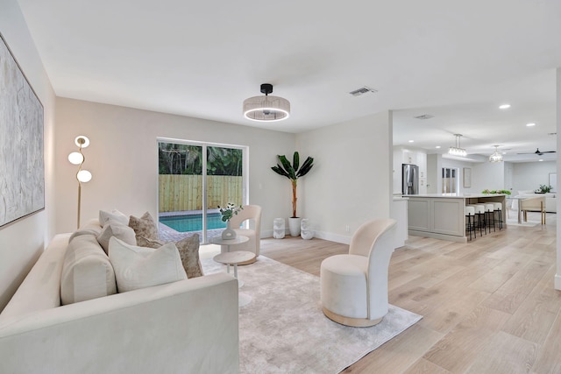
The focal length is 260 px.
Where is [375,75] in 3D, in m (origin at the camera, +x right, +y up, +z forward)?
(1.11, 1.29, 3.04)

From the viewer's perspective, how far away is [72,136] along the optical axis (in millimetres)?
3773

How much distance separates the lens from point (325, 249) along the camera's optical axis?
16.0 feet

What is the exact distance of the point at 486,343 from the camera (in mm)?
1972

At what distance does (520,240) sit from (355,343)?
18.9 feet

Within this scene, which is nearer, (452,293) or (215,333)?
(215,333)

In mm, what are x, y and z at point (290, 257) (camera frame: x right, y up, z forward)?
(168, -1167, 4344)

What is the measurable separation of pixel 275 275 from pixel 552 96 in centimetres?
465

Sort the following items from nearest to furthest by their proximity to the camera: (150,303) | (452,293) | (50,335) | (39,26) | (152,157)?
(50,335)
(150,303)
(39,26)
(452,293)
(152,157)

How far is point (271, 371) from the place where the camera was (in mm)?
1684

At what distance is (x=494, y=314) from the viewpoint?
2.41m

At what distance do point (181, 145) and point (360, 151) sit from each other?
134 inches

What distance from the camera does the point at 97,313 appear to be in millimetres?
1013

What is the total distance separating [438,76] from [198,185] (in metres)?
4.20

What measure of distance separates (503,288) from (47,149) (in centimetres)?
544

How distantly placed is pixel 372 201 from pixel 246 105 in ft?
9.79

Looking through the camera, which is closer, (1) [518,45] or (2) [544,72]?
(1) [518,45]

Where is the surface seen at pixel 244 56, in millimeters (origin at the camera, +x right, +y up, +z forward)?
(-358, 1284, 2566)

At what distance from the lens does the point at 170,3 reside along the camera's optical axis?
5.99 feet

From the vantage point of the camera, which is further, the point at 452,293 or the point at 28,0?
the point at 452,293

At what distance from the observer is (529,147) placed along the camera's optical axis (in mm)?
8617

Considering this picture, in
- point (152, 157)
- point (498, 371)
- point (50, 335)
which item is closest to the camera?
point (50, 335)

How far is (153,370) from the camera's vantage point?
1115 millimetres
